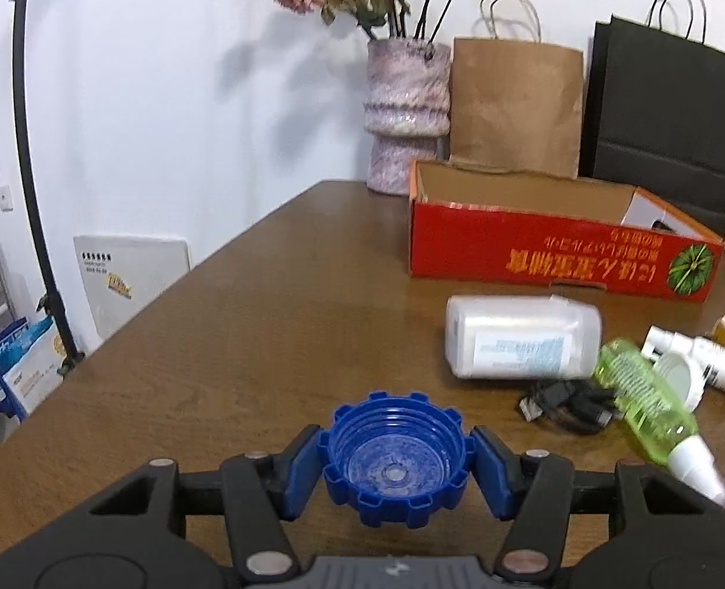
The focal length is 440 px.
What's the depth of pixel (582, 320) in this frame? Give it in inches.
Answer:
Pixel (582, 320) lies at roughly 8.8 in from the camera.
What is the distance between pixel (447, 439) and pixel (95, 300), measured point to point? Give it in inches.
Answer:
The Euclidean distance from pixel (447, 439) to pixel (95, 300) measures 49.6 in.
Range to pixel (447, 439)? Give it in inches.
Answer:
The distance between the lens and pixel (447, 439) is 5.6 in.
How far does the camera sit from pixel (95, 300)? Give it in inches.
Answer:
The estimated depth of pixel (95, 300) from the camera is 43.6 in.
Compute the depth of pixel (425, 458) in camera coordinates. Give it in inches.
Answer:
From the look of it, pixel (425, 458) is 5.6 in from the camera.
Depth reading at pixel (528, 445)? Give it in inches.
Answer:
Along the camera's viewing axis, pixel (528, 445) is 8.2 in out.
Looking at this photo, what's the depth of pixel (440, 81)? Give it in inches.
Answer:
From where the picture was taken, pixel (440, 81) is about 23.0 in away.
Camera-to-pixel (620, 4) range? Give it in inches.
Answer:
Pixel (620, 4) is at a depth of 20.3 in.
